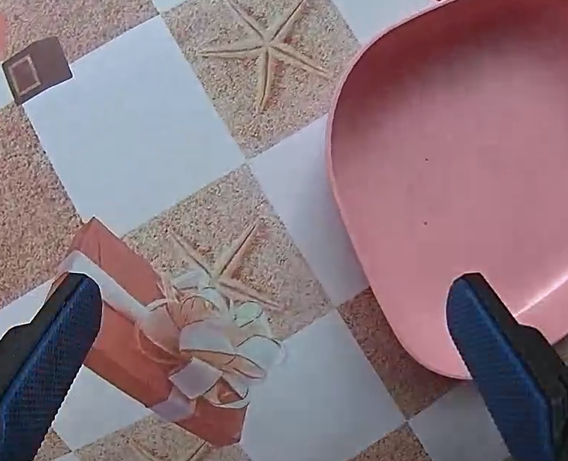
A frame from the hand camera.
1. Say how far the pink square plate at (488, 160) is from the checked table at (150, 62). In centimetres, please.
about 13.7cm
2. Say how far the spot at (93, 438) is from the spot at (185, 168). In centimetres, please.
about 11.6cm
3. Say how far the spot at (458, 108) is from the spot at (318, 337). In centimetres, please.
about 10.5cm
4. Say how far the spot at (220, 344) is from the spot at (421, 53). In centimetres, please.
about 13.2cm
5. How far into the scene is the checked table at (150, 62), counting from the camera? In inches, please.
about 6.0in
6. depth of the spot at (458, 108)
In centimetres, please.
about 17.0cm
